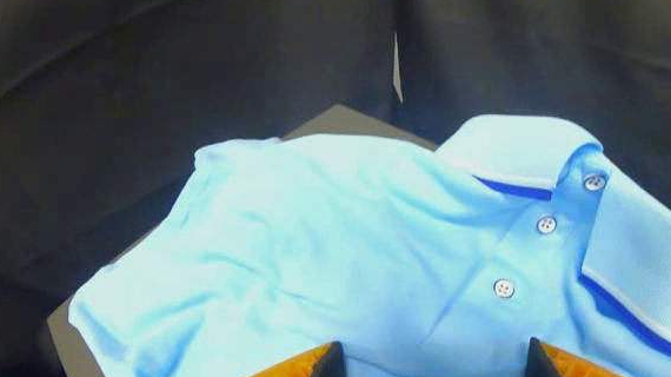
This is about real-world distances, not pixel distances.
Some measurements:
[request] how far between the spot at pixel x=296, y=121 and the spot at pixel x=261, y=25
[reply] approximately 215 mm
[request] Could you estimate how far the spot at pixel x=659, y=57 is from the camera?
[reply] approximately 423 mm
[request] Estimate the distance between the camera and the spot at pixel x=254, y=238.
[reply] approximately 208 mm
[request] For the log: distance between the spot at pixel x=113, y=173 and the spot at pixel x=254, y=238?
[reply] approximately 528 mm
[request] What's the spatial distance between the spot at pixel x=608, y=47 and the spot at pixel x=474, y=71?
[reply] approximately 259 mm
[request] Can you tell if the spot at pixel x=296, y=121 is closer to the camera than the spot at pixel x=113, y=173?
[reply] no
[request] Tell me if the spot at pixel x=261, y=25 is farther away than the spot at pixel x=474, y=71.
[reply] no
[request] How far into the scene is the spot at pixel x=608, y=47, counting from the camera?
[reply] approximately 483 mm
